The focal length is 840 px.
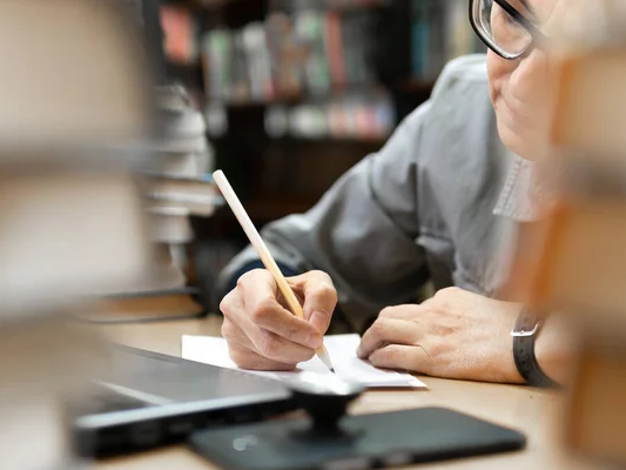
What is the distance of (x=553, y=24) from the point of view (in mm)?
507

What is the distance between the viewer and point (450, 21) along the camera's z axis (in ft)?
9.58

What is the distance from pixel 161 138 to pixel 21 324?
96 mm

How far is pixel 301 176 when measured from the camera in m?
3.71

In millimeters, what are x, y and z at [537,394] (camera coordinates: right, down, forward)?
(210, 149, 788)

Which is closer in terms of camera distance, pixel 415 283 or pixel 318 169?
pixel 415 283

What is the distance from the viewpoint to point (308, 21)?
3395 mm

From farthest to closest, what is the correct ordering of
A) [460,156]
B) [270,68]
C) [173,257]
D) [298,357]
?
1. [270,68]
2. [460,156]
3. [298,357]
4. [173,257]

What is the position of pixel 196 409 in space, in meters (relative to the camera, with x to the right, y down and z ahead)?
(-0.08, 0.12, 0.56)

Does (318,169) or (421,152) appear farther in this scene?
(318,169)

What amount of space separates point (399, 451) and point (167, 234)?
0.19 metres

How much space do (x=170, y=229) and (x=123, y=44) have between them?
13 centimetres

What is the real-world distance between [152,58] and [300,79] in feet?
10.4

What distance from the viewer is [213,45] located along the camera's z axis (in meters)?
3.72

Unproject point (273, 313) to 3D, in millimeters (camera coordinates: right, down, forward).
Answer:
(-40, 78, 840)

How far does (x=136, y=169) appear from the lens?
0.35 meters

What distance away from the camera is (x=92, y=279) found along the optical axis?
1.13 ft

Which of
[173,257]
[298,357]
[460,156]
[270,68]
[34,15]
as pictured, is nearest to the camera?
[34,15]

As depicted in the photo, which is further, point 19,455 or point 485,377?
point 485,377

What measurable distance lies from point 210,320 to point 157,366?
1.70 feet

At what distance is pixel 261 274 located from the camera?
37.1 inches

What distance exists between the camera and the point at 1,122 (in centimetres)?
32

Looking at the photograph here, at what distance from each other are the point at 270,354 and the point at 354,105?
260 centimetres
